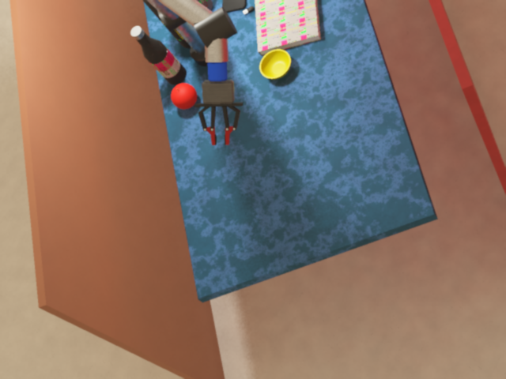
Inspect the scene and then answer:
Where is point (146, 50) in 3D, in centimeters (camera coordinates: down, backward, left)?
(-36.1, -244.4, 27.5)

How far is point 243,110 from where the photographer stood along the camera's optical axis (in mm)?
2460

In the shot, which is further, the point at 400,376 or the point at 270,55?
the point at 400,376

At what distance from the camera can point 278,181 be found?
91.93 inches

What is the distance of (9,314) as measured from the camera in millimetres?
3431

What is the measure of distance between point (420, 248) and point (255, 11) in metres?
0.916

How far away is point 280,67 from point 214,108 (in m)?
0.476

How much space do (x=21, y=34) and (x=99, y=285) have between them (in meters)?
0.703

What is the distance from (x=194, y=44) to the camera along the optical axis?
2.496 m

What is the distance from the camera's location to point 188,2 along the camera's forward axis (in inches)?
78.94

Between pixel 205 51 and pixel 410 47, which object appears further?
pixel 410 47

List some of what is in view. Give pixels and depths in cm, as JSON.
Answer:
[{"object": "bowl", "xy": [275, 64], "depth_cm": 247.3}]

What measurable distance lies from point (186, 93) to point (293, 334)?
2.996ft

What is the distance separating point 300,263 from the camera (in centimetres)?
222.7

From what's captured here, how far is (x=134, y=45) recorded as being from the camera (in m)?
3.345

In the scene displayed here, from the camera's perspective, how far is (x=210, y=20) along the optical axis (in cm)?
198.0

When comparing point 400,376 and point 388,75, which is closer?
point 388,75

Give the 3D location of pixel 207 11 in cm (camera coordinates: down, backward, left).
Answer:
(-37.7, -199.9, 9.6)
